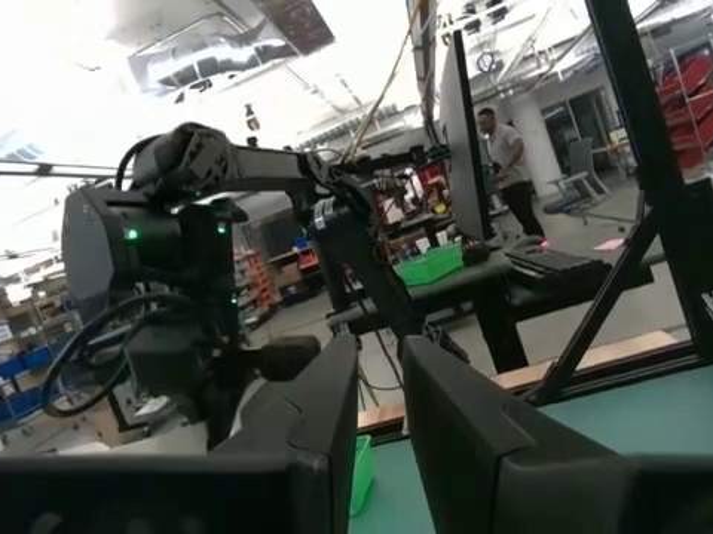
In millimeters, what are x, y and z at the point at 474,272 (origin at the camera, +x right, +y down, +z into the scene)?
(271, 12, 1124)

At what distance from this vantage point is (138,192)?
36.6 centimetres

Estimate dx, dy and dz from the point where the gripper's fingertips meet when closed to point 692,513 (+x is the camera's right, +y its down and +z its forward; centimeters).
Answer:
(2.0, -0.1, -7.3)

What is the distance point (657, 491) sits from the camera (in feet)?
0.119

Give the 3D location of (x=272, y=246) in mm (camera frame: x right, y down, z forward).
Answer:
(-894, -213, 5073)

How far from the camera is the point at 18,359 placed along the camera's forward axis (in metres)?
4.742

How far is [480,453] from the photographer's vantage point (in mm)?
63

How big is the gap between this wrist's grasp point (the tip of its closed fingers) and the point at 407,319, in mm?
558

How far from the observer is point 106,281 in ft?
1.009

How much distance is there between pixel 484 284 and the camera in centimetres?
109.8

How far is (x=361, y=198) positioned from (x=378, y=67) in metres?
4.503

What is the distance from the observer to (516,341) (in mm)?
1104

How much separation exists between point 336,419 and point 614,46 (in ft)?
2.525

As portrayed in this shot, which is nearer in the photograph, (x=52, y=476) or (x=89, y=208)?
(x=52, y=476)

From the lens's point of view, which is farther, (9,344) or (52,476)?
(9,344)

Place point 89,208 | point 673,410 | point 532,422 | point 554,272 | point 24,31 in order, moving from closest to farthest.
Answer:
point 532,422 → point 89,208 → point 673,410 → point 554,272 → point 24,31

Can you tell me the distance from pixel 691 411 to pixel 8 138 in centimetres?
473.0

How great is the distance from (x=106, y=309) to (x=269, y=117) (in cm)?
481.0

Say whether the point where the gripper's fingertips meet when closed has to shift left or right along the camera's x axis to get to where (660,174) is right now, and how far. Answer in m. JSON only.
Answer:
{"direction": "right", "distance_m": 0.402}

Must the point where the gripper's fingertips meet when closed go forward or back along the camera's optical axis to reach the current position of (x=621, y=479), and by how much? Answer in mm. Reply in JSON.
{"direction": "back", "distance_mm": 72}

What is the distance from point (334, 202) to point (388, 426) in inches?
16.65

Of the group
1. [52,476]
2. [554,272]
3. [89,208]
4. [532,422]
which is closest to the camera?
[52,476]

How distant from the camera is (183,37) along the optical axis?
3.677 m

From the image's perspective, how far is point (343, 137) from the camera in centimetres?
503.7

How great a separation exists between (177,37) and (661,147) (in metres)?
3.854

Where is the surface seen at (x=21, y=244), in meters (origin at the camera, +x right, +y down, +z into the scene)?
(-3.538, -0.244, 4.894)

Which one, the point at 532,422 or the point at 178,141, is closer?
the point at 532,422
